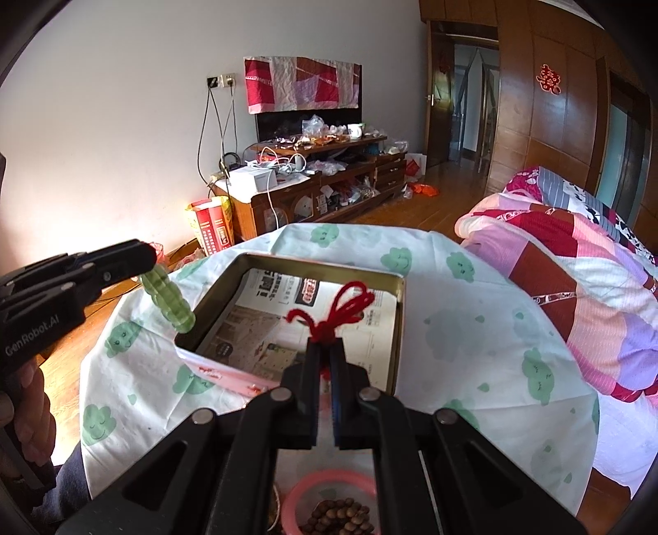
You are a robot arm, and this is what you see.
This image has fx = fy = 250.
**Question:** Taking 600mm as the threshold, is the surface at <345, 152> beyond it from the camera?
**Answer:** Yes.

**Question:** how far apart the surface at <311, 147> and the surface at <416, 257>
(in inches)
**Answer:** 44.7in.

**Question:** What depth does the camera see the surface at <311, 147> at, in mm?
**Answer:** 1228mm.

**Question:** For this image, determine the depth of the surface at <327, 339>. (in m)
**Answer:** 0.108m.

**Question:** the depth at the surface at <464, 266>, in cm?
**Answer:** 32.1cm.

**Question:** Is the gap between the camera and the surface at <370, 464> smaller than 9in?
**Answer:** Yes.

